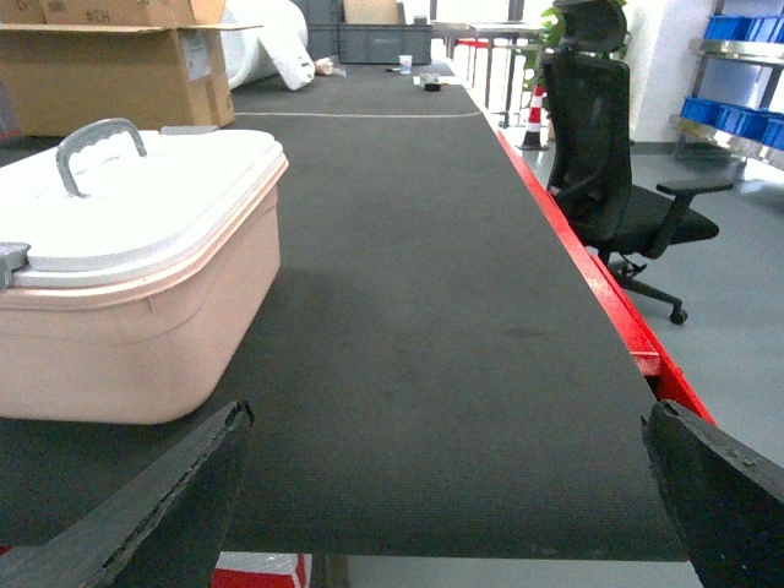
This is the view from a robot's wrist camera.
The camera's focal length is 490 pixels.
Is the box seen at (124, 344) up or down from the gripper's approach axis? The gripper should go down.
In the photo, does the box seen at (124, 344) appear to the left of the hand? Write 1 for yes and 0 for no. 1
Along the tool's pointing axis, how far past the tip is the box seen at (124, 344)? Around 7.3 in to go.
